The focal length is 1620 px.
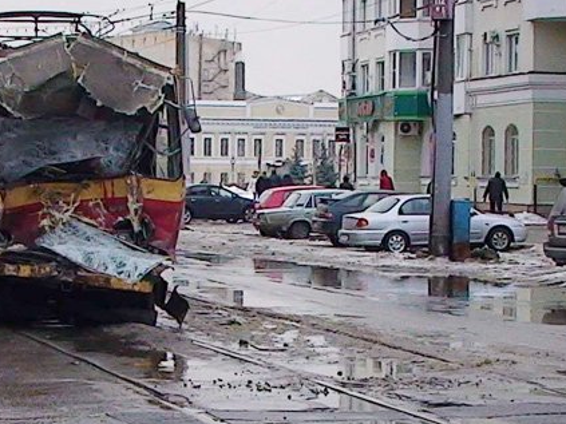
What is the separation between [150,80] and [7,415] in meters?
7.91

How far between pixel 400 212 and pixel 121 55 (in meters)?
19.5

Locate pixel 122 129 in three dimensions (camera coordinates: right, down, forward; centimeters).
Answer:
(-184, -95, 1848)

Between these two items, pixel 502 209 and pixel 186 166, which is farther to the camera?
pixel 502 209

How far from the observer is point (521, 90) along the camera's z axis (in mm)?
54354

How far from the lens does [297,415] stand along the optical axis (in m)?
11.3

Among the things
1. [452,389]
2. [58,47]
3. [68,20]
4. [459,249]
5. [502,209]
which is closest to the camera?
[452,389]

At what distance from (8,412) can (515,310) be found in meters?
11.5

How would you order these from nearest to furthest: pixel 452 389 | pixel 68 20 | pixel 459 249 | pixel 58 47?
pixel 452 389 → pixel 58 47 → pixel 68 20 → pixel 459 249

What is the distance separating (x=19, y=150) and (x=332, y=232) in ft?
72.8

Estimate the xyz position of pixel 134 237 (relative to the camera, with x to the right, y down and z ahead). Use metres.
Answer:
(-1.69, 0.29, 18.38)

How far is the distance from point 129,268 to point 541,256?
19.1 m

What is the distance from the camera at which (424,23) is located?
63876 millimetres

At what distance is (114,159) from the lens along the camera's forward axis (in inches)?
725

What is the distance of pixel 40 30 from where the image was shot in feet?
81.9

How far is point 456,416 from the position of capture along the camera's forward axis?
11.3 metres

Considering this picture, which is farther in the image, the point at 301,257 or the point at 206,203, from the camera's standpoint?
the point at 206,203

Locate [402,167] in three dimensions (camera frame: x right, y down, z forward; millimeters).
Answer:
(4755, -1762, 65018)

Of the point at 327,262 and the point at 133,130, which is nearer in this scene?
the point at 133,130

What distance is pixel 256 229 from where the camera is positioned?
5067 cm

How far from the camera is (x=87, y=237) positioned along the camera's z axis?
58.4 ft

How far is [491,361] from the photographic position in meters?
14.7

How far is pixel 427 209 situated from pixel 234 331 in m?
20.1
